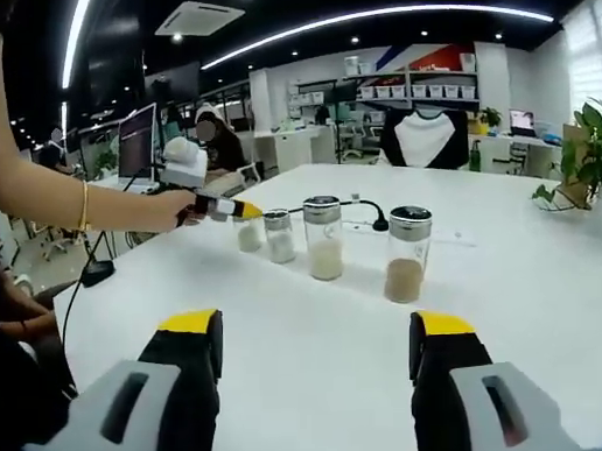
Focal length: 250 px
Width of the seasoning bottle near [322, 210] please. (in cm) 5 cm
